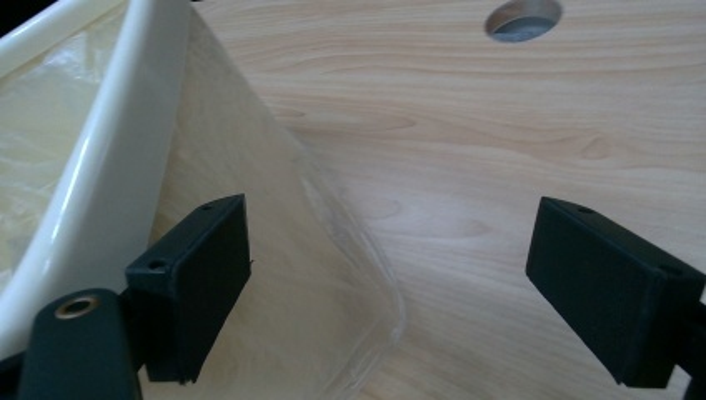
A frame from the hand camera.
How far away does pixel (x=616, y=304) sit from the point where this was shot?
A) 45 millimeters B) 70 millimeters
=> B
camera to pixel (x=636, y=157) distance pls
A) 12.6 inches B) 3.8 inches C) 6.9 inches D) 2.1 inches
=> C
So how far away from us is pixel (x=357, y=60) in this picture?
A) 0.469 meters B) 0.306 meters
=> B
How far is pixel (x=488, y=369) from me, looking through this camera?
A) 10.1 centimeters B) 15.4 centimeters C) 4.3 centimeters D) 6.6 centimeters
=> B
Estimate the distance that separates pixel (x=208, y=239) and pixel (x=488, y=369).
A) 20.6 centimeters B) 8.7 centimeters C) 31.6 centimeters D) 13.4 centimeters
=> D
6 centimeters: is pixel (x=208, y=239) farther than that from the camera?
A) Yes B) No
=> A
